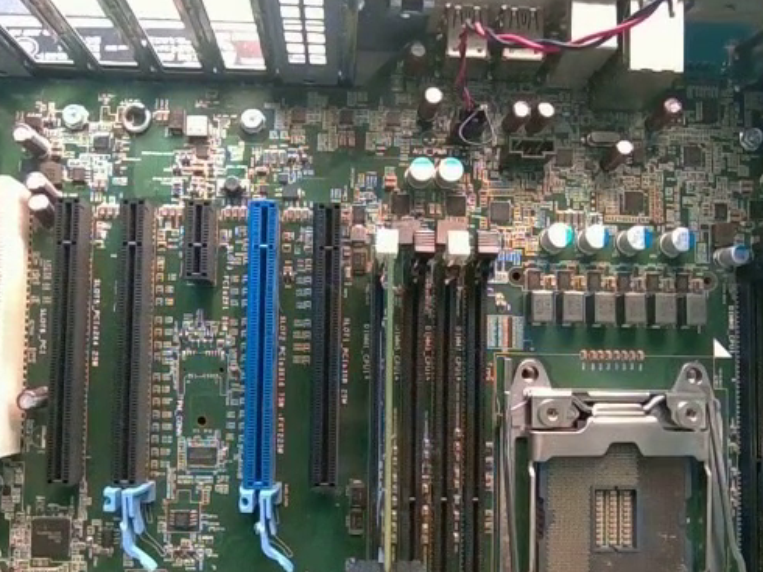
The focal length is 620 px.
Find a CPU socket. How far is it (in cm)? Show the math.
Position in the image: (620, 505)
Opposite edges: (500, 514), (727, 520)
Apparent size = sqrt((727 - 500)^2 + (520 - 514)^2) = 227 px
Actual size: about 7.7 cm
Depth = focal length * actual size / apparent size = 620 * 7.7 / 227 = 21.0 cm
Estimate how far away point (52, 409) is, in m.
0.190
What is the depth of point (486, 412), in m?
0.202
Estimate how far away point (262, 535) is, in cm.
18.5
